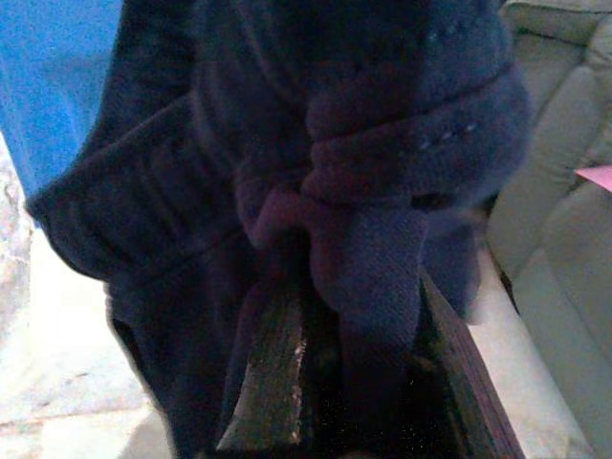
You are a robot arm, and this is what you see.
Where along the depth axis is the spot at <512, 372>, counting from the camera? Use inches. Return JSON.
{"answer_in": 31.8}
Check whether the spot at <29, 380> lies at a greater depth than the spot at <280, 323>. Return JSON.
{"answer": true}
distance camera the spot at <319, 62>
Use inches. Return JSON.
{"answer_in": 2.6}
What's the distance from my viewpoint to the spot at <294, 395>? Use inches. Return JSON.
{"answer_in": 2.2}
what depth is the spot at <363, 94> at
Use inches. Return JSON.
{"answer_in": 2.4}
